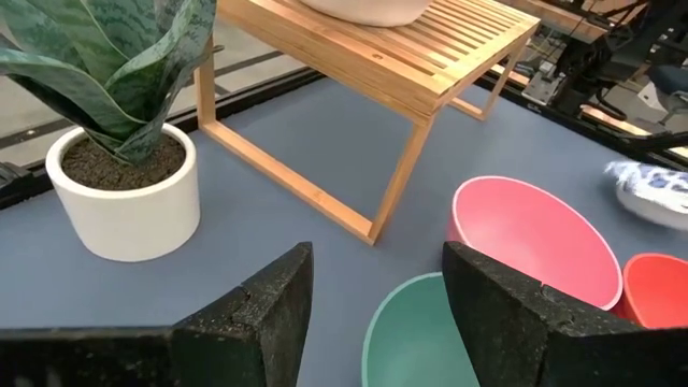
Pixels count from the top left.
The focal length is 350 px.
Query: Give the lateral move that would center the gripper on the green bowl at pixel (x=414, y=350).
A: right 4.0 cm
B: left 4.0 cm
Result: A
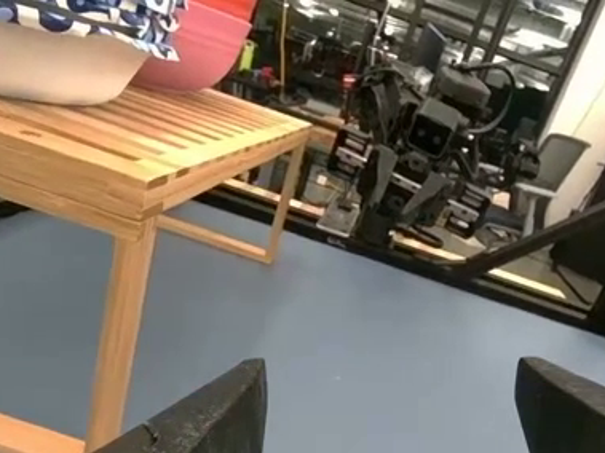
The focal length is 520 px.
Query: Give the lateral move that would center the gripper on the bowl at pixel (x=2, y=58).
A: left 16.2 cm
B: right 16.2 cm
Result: A
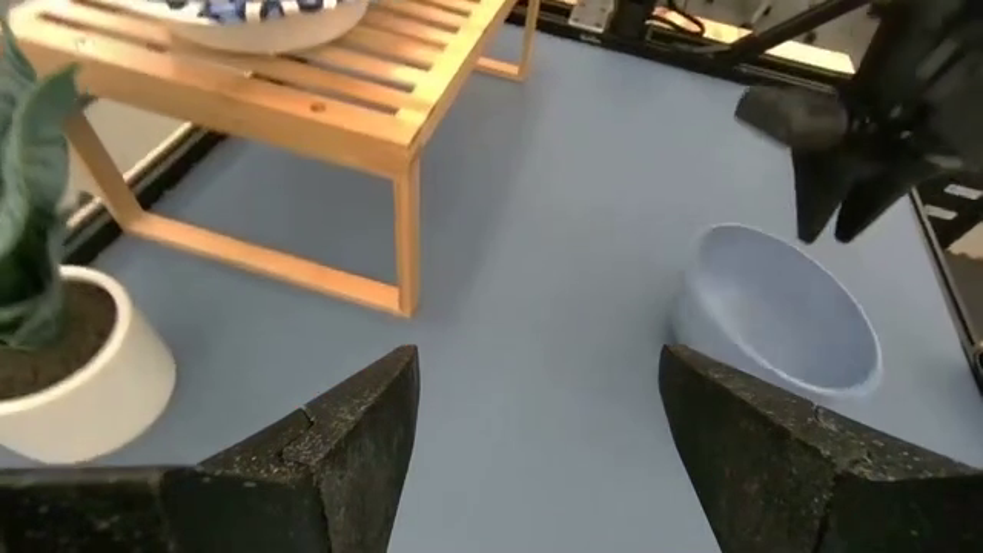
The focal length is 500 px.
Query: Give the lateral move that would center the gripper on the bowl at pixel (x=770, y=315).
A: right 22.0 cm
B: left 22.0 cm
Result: A
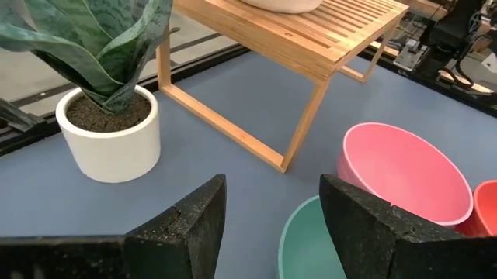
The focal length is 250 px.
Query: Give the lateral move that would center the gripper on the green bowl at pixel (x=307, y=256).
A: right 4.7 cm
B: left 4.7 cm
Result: A
